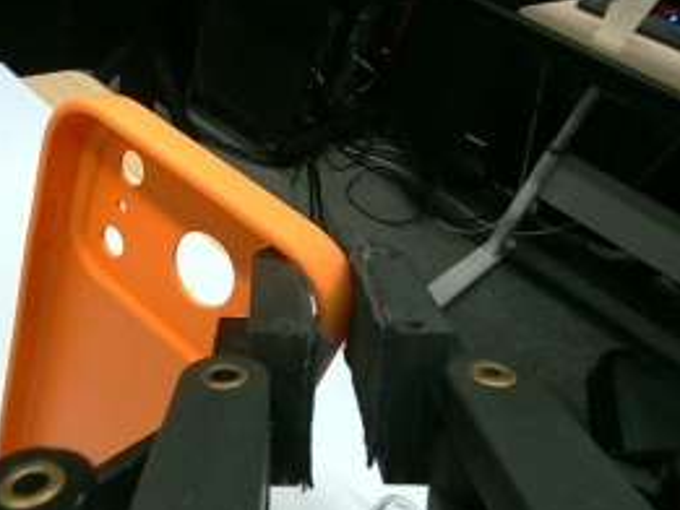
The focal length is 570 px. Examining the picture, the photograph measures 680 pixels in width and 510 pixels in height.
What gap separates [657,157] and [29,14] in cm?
163.3

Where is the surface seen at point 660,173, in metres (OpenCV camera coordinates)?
(0.817, -0.211, 1.552)

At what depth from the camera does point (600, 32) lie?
1103mm

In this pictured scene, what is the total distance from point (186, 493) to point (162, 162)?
5.6cm

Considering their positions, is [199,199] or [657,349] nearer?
[199,199]

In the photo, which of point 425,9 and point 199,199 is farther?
point 425,9

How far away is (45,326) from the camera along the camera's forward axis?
12.9 centimetres

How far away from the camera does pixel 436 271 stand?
1666mm

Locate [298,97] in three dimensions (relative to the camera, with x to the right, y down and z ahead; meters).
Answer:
(-0.123, -0.457, 1.639)

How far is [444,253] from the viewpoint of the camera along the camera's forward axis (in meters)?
1.742

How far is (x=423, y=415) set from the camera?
0.257 feet

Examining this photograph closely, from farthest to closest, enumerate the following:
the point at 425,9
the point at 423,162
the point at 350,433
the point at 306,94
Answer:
the point at 423,162
the point at 425,9
the point at 306,94
the point at 350,433

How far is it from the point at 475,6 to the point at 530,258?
1.042m

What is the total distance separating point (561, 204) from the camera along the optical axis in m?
1.605

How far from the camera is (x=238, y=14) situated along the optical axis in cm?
157.2

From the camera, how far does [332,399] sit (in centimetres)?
37.4

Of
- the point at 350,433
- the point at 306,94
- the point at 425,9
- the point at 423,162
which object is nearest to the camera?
the point at 350,433

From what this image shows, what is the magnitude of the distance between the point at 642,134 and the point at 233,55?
1.122 m

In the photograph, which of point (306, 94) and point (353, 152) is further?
point (353, 152)

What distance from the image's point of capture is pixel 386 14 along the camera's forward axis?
1.912 m

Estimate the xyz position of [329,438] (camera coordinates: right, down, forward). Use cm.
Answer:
(-0.7, 11.3, 35.1)

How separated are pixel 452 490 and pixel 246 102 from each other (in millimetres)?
1729

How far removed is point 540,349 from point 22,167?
1.376 m
